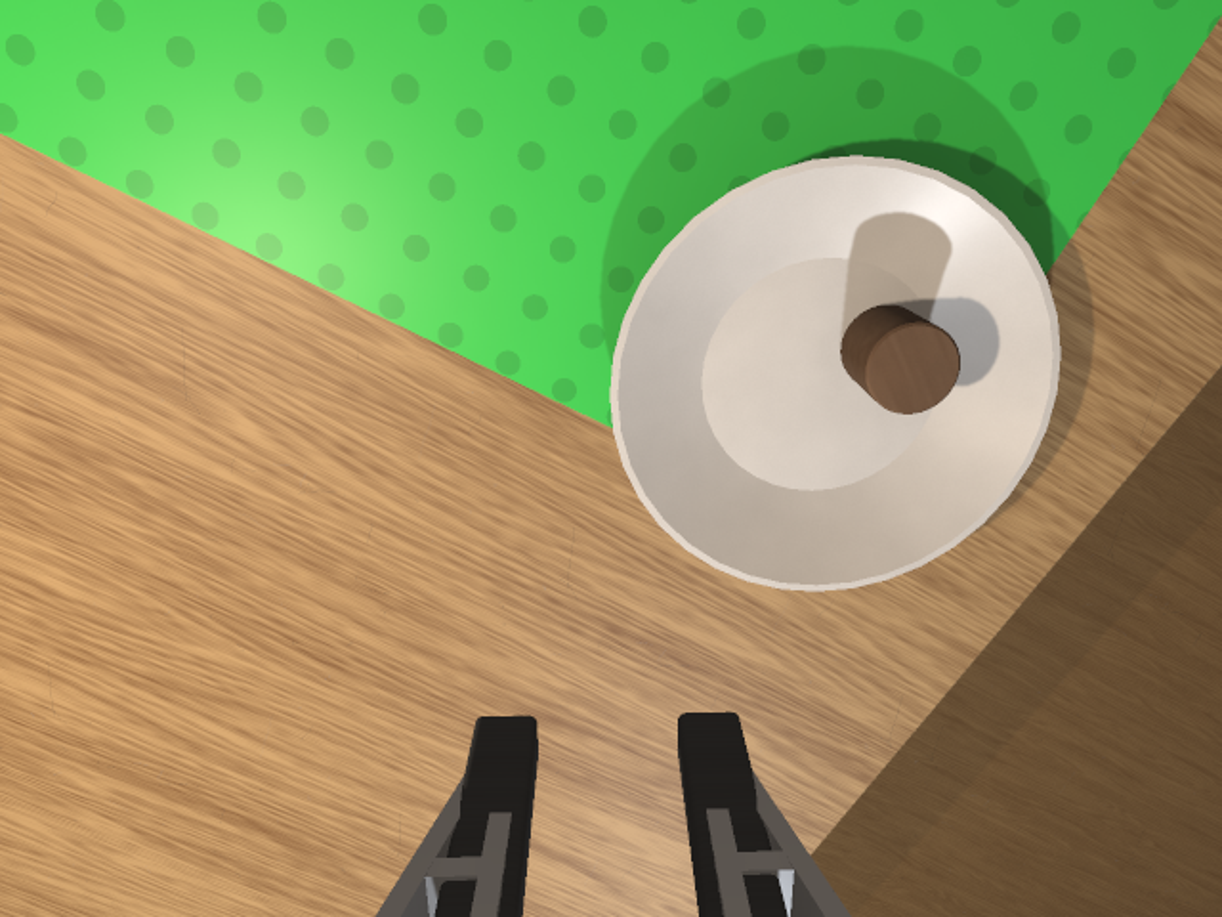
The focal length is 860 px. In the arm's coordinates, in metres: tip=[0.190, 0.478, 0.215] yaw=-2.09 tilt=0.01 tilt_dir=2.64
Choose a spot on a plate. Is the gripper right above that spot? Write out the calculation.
Plate: at (781, 400)
Where the gripper would land: (601, 333)
Gap right in the image: about 0.073 m
Gap up in the image: about -0.027 m
Image right, in the arm's axes = (cos(yaw), sin(yaw)) = (cos(-2.09), sin(-2.09)) = (-0.496, -0.868)
Image up, in the arm's axes = (-sin(yaw), cos(yaw)) = (0.868, -0.496)
Move = gap right * image right + gap up * image up = 0.073 * (-0.496, -0.868) + (-0.027) * (0.868, -0.496) = (-0.060, -0.050) m
Goal = tip + move = (0.190, 0.478) + (-0.060, -0.050) = (0.130, 0.428) m
Distance to move = sqrt((-0.060)^2 + (-0.050)^2) = 0.078 m
Lined up (within 0.02 m)? 0.078 >= 0.02, so no
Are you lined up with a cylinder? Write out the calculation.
Cylinder: at (900, 358)
Where the gripper would land: (601, 333)
Gap right in the image: about 0.107 m
Gap up in the image: about -0.001 m
Image right, in the arm's axes = (cos(yaw), sin(yaw)) = (cos(-2.09), sin(-2.09)) = (-0.496, -0.868)
Image up, in the arm's axes = (-sin(yaw), cos(yaw)) = (0.868, -0.496)
Move = gap right * image right + gap up * image up = 0.107 * (-0.496, -0.868) + (-0.001) * (0.868, -0.496) = (-0.054, -0.092) m
Goal = tip + move = (0.190, 0.478) + (-0.054, -0.092) = (0.136, 0.386) m
Distance to move = sqrt((-0.054)^2 + (-0.092)^2) = 0.107 m
Lined up (within 0.02 m)? 0.107 >= 0.02, so no
